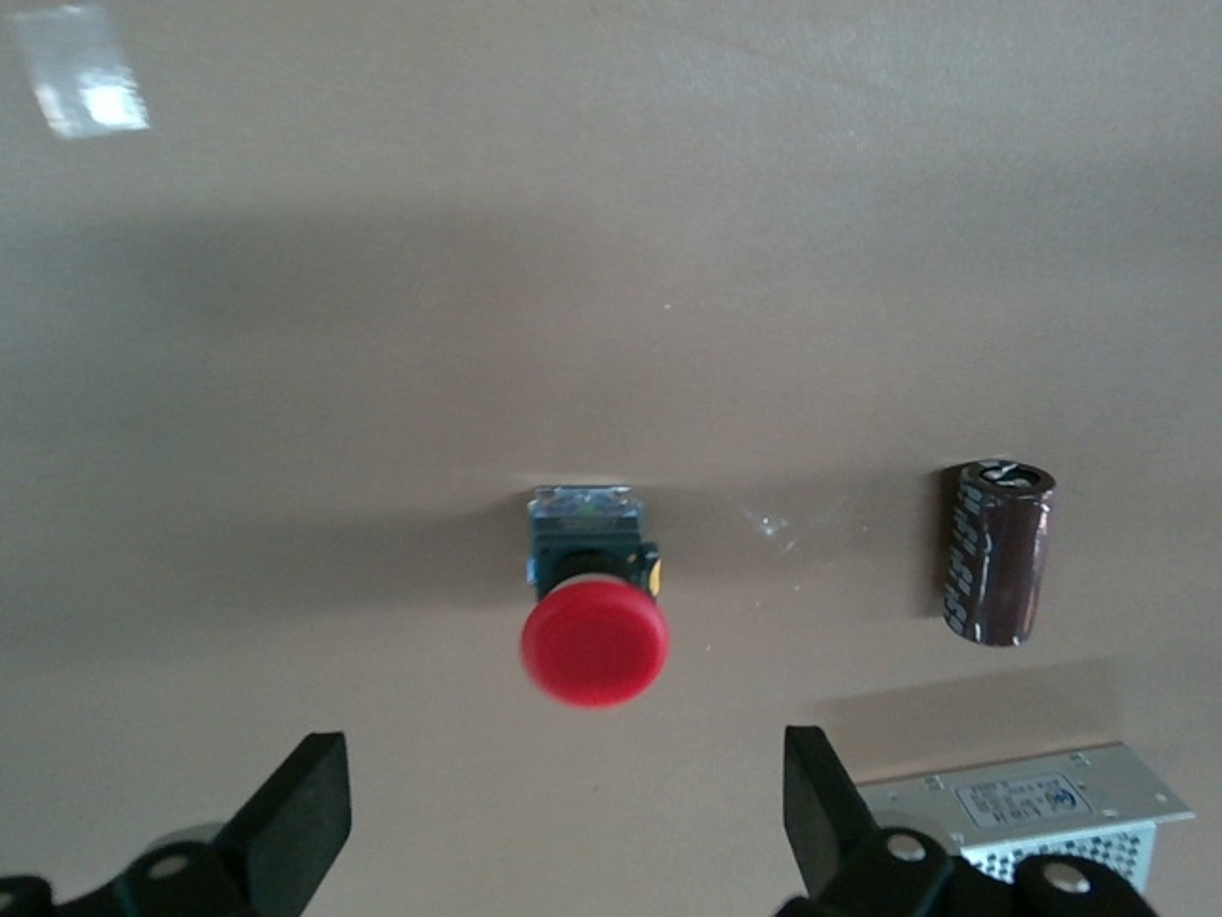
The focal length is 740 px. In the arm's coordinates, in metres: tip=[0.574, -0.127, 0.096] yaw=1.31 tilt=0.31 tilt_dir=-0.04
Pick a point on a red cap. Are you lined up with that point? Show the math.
Red cap: at (596, 639)
Going straight down, the gripper lands at: (568, 667)
Gap right in the image ≈ 0.007 m
Gap up in the image ≈ 0.008 m
Image right, in the arm's axes = (cos(yaw), sin(yaw)) = (cos(1.31), sin(1.31)) = (0.258, 0.966)
Image up, in the arm's axes = (-sin(yaw), cos(yaw)) = (-0.966, 0.258)
Move = gap right × image right + gap up × image up = 0.007 × (0.258, 0.966) + 0.008 × (-0.966, 0.258) = (-0.006, 0.009) m
New position = tip + move = (0.574, -0.127) + (-0.006, 0.009) = (0.568, -0.118) m
Distance to move = √((-0.006)² + 0.009²) = 0.011 m
Lined up (within 0.02 m)? 0.011 < 0.02, so yes
